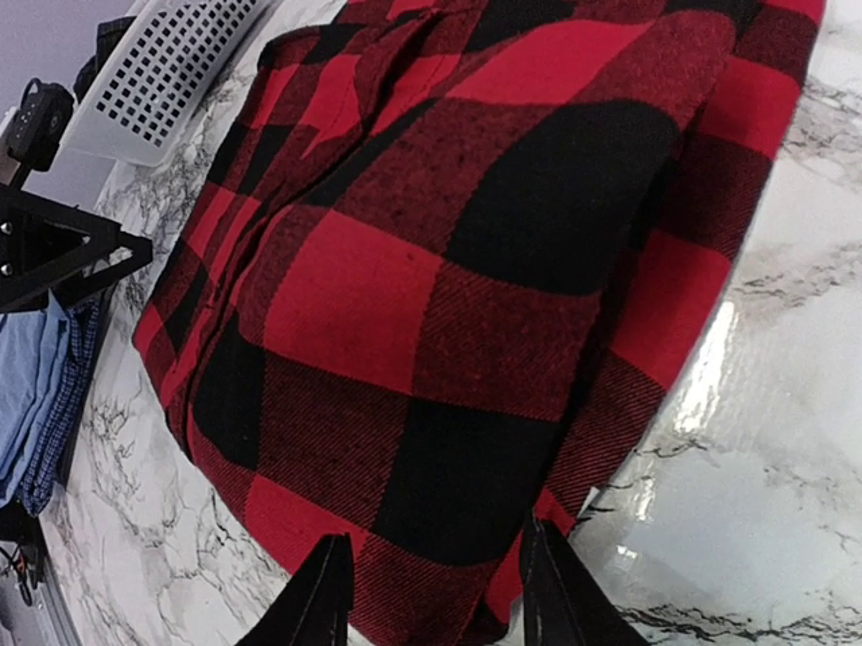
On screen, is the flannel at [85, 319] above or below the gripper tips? The flannel at [85, 319] appears above the gripper tips in the camera image.
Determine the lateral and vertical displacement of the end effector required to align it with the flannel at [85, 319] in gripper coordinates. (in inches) Move the gripper 11.2 inches to the left and 2.1 inches down.
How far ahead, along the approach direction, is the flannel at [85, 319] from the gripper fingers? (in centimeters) I'd say 23.2 centimeters.
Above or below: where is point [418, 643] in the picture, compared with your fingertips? Point [418, 643] appears below the fingertips in the picture.
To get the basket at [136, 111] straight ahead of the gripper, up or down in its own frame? To aim directly at the basket at [136, 111], the end effector must shift, in its own frame, up.
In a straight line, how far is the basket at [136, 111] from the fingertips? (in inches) I estimate 15.8 inches.
